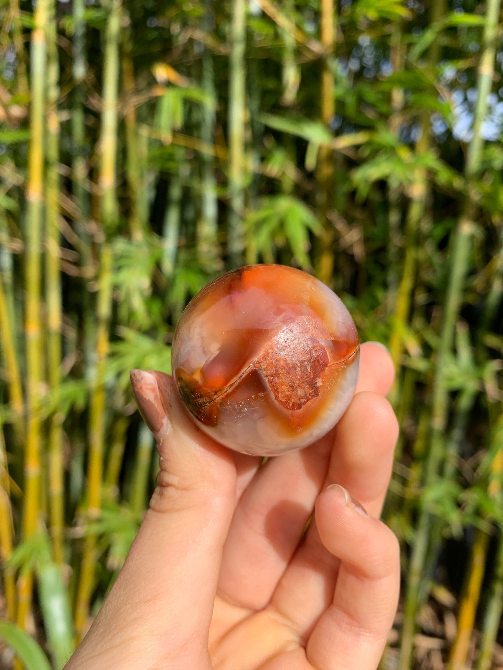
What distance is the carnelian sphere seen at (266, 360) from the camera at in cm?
17.3 cm

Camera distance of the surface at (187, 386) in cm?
17.8 cm

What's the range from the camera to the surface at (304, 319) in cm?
17.7 cm

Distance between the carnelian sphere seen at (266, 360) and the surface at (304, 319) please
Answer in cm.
1.5 cm

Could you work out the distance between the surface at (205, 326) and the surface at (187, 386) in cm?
1.7 cm

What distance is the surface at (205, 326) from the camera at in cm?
17.7 cm

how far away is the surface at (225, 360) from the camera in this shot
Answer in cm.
17.4 cm

